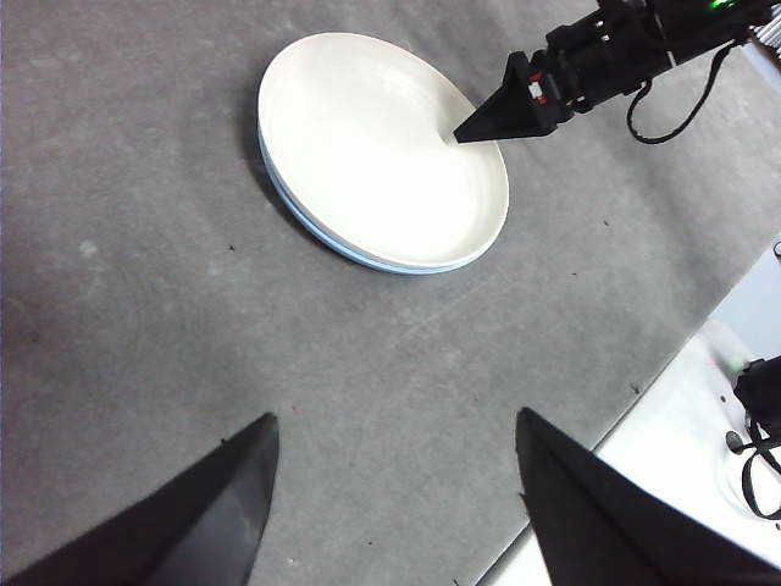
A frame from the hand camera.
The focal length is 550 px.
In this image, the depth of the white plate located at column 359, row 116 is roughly 17.7 inches.
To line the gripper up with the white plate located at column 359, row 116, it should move 1.3 inches to the left and 1.9 inches up.
